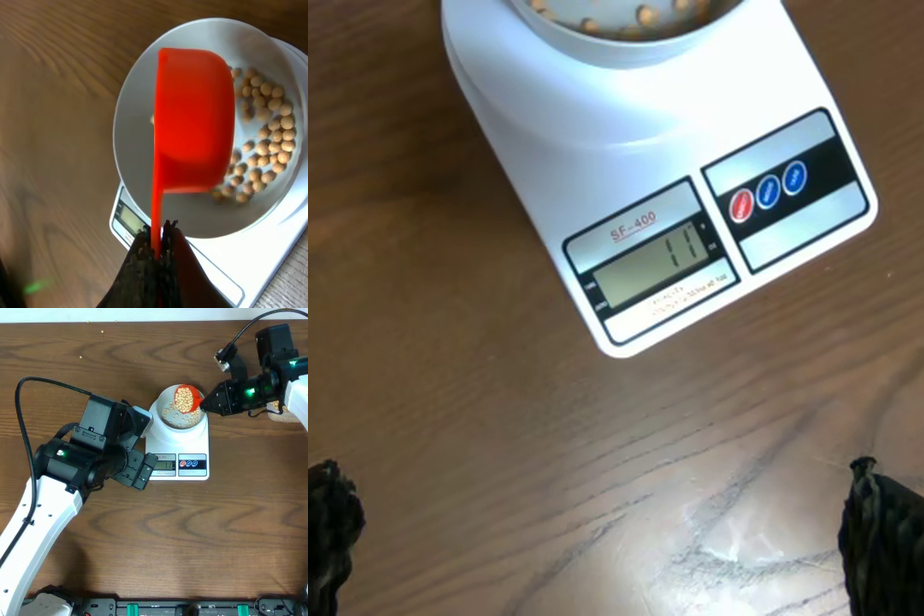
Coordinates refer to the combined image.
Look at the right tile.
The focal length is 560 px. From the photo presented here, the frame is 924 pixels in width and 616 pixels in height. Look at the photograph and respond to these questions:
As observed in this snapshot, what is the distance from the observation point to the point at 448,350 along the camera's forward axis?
26.8 centimetres

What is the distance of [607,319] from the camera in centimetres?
25.6

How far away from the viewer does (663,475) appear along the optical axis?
0.896 feet

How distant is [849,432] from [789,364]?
0.046m

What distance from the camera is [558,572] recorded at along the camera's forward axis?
10.56 inches

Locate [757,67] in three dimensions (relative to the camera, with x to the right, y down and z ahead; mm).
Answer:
(65, -112, 258)

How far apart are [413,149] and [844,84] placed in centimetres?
22.0

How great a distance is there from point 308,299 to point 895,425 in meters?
0.297

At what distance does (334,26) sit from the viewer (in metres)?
0.269

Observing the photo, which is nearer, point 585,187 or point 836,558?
point 585,187

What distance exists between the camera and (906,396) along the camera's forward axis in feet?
0.926

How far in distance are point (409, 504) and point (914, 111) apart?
32.0 centimetres

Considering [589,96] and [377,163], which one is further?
[377,163]

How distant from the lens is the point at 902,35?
0.288 m

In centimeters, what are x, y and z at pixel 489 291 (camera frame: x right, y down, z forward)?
(-6.1, -0.8, 27.0)

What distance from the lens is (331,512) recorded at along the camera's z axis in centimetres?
9.4
